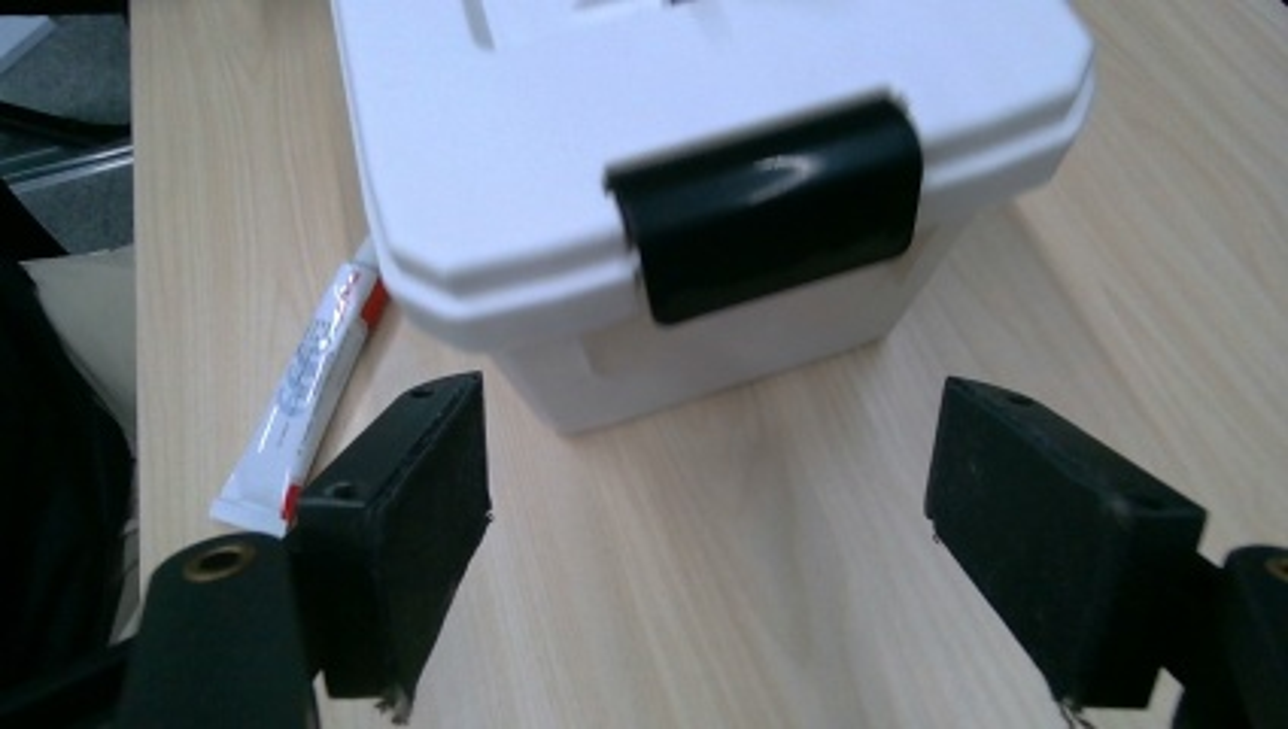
Figure out the length of the black latch near [757, 214]. In inches, please. Number only. 2.6
